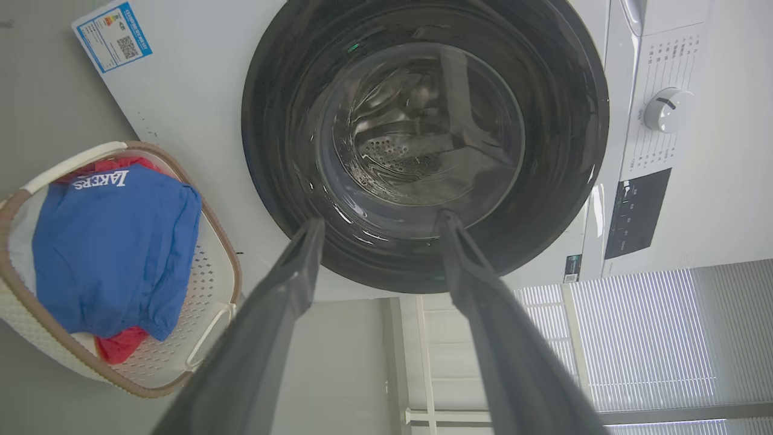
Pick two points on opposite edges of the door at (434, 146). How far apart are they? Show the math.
Physical size ≈ 49.1 cm
Edges: (244, 146), (605, 146)
Apparent size = 605 - 244 = 361 px
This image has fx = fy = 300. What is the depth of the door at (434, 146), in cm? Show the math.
Distance from the camera = focal length × physical size / apparent size = 300 × 49.1 / 361 = 40.8 cm
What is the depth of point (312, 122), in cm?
43.3
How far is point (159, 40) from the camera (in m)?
0.403
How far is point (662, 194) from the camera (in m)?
0.454
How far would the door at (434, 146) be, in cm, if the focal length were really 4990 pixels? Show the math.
Distance from the camera = focal length × physical size / apparent size = 4990 × 49.1 / 361 = 678.7 cm
